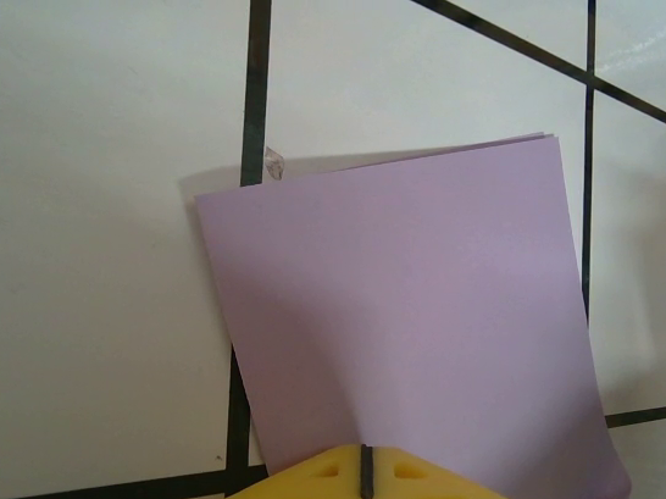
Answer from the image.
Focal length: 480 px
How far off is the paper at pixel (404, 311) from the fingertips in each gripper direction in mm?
8 mm to the right; 24 mm up; 22 mm forward.
